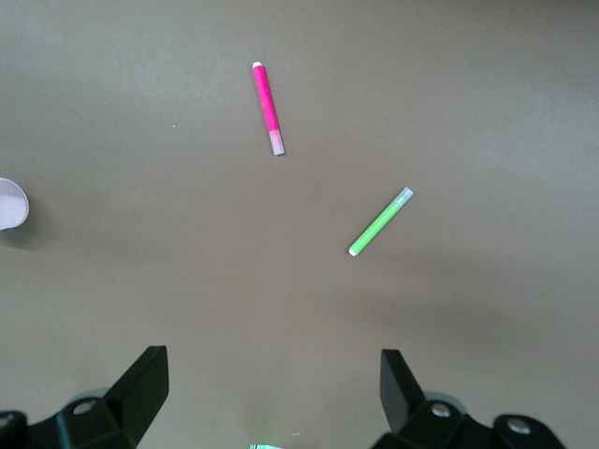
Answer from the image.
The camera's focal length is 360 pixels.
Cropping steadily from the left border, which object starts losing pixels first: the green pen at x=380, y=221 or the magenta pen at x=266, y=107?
the magenta pen
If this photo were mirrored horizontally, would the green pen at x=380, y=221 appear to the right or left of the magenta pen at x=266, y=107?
left
